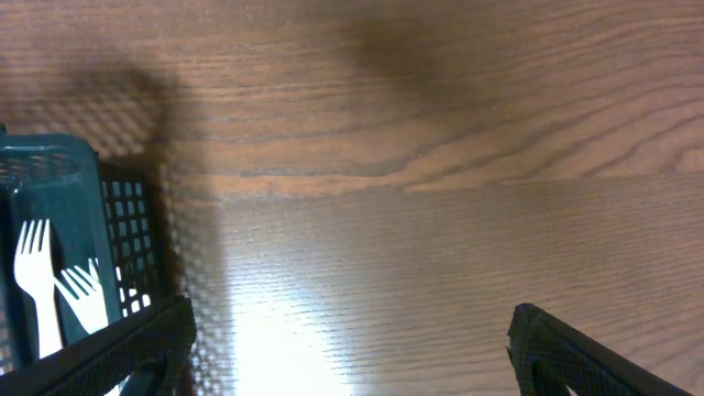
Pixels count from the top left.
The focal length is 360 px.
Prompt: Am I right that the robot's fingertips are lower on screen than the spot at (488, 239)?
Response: Yes

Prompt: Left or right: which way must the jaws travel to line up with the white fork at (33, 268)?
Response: Left

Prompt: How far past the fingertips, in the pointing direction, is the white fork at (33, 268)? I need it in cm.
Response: Around 13.5 cm

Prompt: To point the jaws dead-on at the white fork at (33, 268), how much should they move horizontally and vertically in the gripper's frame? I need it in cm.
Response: Left 22.6 cm, then down 8.1 cm

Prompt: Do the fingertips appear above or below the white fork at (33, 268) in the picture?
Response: Below

